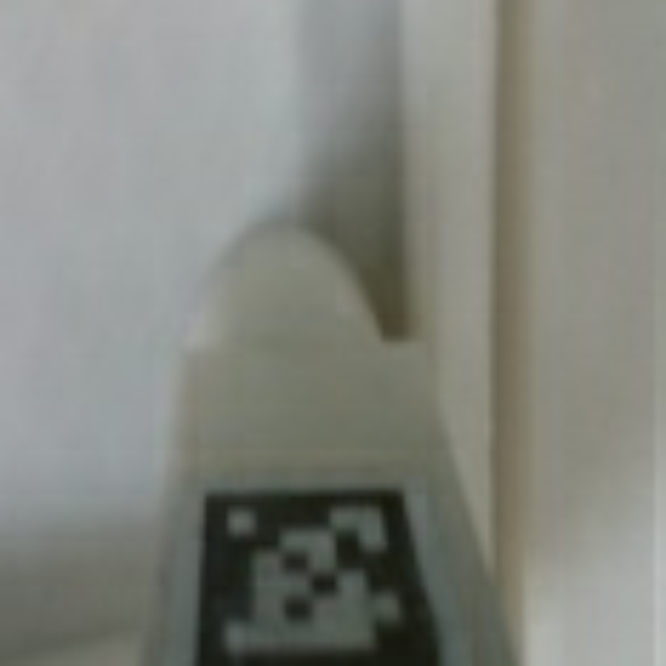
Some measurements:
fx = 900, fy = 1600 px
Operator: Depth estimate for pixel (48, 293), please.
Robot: Estimated at 13.4 cm.
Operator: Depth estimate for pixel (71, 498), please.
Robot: Estimated at 14.0 cm.
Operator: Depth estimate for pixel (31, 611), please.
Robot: Estimated at 14.2 cm.
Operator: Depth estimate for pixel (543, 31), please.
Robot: Estimated at 11.1 cm.
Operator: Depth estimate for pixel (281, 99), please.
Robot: Estimated at 13.4 cm.
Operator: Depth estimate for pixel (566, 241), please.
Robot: Estimated at 11.6 cm.
